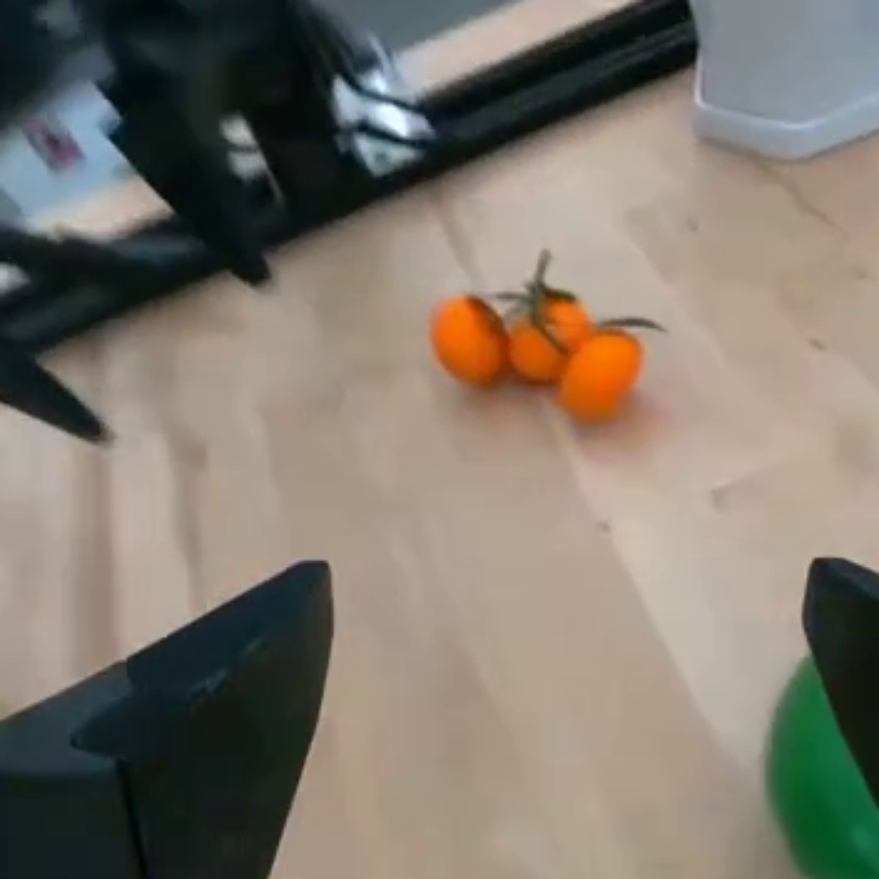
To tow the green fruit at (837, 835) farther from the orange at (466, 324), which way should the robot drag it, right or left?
right
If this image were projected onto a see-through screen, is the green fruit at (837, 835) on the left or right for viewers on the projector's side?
right
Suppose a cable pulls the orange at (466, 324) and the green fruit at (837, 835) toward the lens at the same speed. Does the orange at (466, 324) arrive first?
no
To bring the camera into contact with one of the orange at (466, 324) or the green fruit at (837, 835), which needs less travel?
the green fruit
